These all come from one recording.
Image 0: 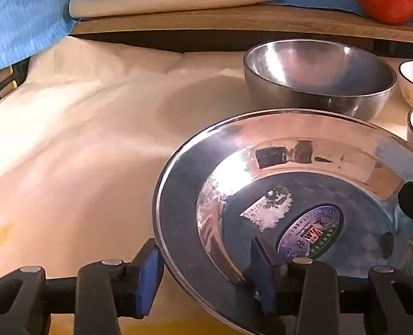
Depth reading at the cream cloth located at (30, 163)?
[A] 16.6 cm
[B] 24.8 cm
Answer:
B
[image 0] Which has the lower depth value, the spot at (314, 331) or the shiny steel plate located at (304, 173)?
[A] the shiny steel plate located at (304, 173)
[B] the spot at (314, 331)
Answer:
B
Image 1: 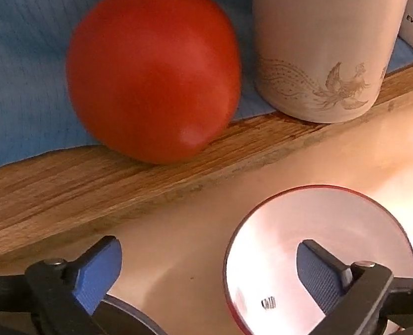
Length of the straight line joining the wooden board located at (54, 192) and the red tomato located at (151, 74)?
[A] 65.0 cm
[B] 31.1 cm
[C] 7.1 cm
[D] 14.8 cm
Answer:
C
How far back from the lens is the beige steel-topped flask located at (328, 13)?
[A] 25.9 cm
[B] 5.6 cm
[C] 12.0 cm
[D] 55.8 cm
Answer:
C
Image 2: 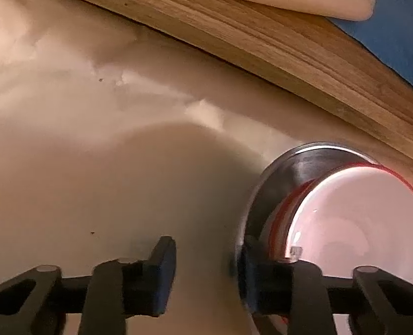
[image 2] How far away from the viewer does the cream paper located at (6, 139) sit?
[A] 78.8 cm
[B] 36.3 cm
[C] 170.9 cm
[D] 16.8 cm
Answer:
D
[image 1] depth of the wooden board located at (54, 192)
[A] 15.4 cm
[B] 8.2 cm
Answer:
A
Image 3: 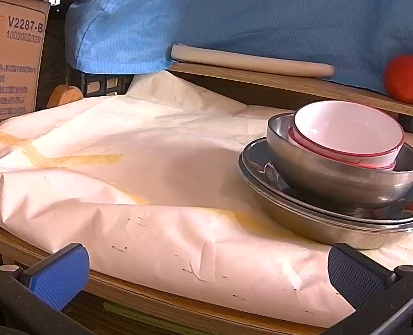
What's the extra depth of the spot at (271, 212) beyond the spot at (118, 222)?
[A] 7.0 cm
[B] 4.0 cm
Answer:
B
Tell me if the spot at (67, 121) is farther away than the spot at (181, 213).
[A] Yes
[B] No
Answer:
A
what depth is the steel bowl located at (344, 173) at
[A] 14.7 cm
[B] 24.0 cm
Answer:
B
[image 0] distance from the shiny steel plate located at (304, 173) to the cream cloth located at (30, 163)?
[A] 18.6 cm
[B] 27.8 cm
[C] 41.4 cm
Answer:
A
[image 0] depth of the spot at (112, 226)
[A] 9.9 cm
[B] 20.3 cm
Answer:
B
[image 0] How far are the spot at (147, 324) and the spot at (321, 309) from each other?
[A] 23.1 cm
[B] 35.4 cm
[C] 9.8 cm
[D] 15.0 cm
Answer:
C
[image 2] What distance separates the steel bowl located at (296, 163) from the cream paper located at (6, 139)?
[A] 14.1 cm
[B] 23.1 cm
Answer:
A
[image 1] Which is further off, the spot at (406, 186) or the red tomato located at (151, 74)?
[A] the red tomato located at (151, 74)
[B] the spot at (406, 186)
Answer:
B
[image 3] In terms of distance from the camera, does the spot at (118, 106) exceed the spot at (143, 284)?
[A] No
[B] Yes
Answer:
B
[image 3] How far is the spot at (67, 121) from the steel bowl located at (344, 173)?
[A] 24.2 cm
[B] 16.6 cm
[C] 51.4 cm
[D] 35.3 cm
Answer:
A
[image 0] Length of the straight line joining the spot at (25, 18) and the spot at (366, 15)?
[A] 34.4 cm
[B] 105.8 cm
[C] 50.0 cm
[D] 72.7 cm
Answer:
A
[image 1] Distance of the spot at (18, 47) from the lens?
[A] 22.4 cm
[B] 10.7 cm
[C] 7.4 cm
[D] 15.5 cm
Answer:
D
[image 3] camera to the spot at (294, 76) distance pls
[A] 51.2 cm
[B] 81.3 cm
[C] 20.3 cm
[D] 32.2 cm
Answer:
A
